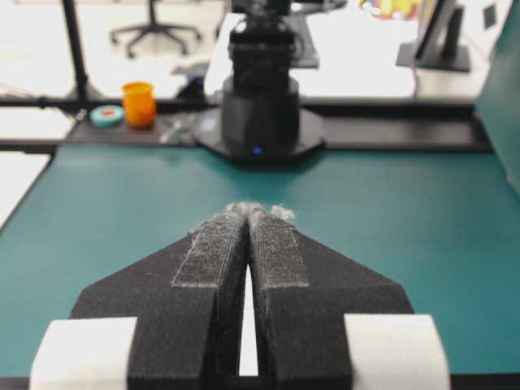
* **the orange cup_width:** 5.1 cm.
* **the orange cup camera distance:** 85.4 cm.
